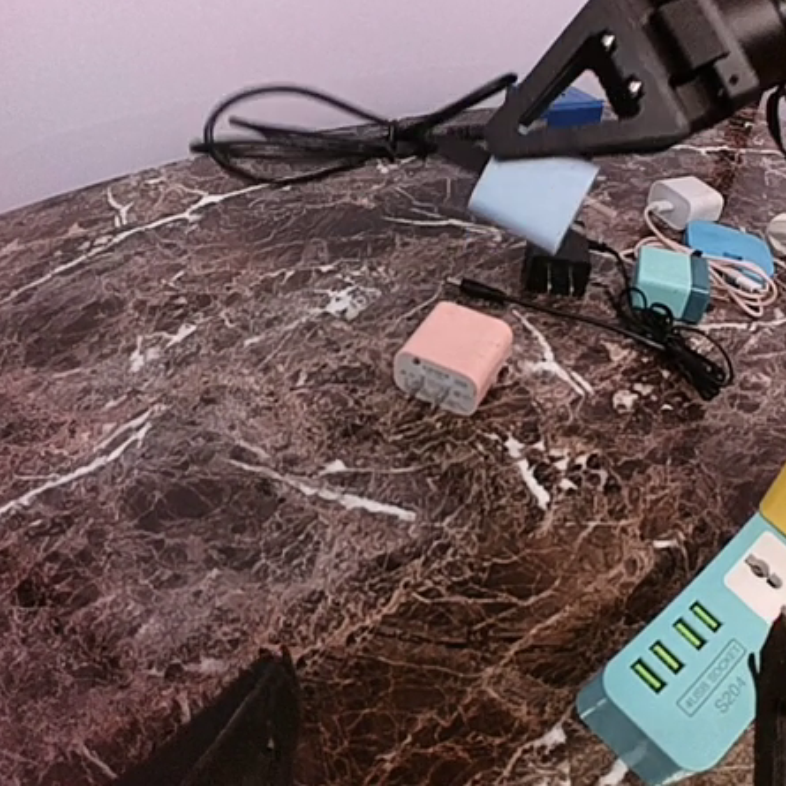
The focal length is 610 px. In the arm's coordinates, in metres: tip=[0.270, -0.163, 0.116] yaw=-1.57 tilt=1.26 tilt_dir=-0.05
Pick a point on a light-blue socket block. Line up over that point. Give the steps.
Light-blue socket block: pixel (677, 732)
Going straight down, the gripper lands at: (451, 780)
Error right in the picture ≈ 0.066 m
Error up in the picture ≈ 0.008 m
Picture right, in the arm's axes = (cos(yaw), sin(yaw)) = (cos(-1.57), sin(-1.57)) = (0.001, -1.000)
Picture up, in the arm's axes = (-sin(yaw), cos(yaw)) = (1.000, 0.001)
Move = error right · picture right + error up · picture up = 0.066 · (0.001, -1.000) + 0.008 · (1.000, 0.001) = (0.008, -0.066) m
Target = tip + move = (0.270, -0.163) + (0.008, -0.066) = (0.278, -0.229) m
Distance to move = √(0.008² + (-0.066)²) = 0.066 m
Already lined up (within 0.02 m)? 0.066 ≥ 0.02, so no
